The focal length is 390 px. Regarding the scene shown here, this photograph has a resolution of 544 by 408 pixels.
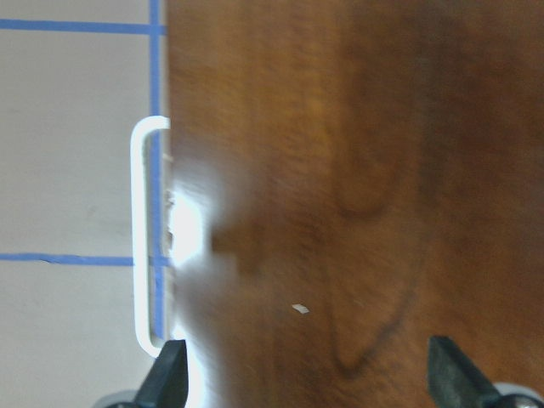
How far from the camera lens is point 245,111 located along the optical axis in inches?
8.17

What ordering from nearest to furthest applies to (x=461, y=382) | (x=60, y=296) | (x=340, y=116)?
1. (x=461, y=382)
2. (x=340, y=116)
3. (x=60, y=296)

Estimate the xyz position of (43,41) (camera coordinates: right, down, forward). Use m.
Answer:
(-0.235, -0.168, 0.401)

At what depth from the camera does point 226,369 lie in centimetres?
22.4

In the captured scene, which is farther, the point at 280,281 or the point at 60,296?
the point at 60,296

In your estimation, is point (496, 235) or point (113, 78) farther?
point (113, 78)

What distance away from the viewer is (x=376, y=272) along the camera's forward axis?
8.65 inches

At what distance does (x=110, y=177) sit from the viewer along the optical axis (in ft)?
1.379

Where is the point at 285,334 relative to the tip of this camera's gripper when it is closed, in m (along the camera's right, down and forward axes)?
(-0.006, 0.015, 0.062)

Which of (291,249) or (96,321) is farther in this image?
(96,321)

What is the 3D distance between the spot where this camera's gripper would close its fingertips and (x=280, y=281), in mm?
61

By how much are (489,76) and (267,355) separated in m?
0.194

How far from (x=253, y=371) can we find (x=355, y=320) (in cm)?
6.5

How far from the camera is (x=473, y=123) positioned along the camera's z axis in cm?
21.2

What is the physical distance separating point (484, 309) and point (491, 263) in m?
0.027

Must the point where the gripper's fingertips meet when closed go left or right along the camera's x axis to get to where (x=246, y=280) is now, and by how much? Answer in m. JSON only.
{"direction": "left", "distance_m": 0.028}

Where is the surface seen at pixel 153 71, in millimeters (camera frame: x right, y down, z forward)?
(-125, -138, 407)

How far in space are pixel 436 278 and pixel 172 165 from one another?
158 mm

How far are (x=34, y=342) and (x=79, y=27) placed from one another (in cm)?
34.6

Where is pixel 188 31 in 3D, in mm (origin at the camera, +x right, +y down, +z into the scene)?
(-44, -89, 202)

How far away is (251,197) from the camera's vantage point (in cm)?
21.3

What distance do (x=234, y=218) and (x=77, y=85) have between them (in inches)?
11.67

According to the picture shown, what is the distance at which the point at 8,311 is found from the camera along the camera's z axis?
1.434 ft

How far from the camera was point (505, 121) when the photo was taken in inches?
8.34

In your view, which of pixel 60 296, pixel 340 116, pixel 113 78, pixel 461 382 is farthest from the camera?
pixel 60 296

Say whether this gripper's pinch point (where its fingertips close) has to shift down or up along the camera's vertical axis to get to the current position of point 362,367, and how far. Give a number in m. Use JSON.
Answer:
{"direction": "down", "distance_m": 0.036}

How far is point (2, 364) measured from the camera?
1.459 feet
